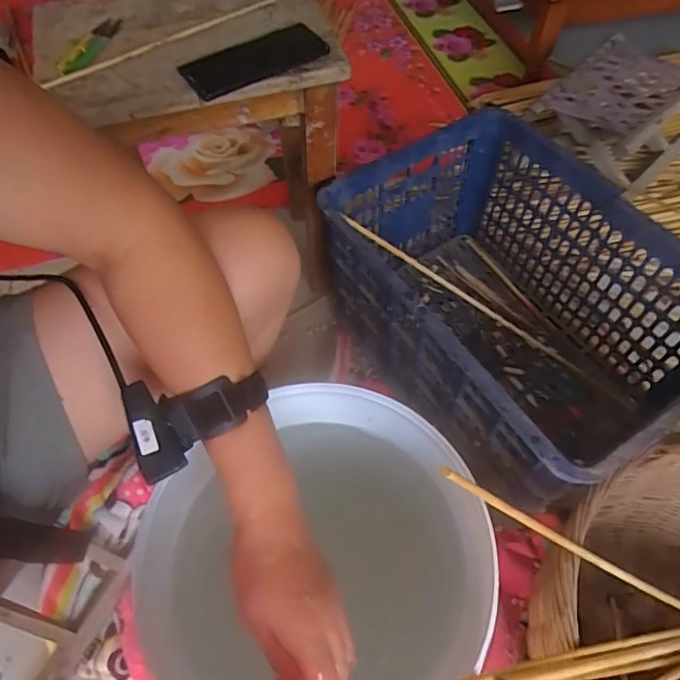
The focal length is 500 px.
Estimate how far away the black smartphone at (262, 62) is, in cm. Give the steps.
Edge pixels: (188, 85), (320, 37)
True span across the line of sight: about 15.6 cm
Span in the image = sqrt((320 - 188)^2 + (85 - 37)^2) = 140 px
Distance from the camera = focal length * true span / span in the image = 500 * 15.6 / 140 = 55.7 cm
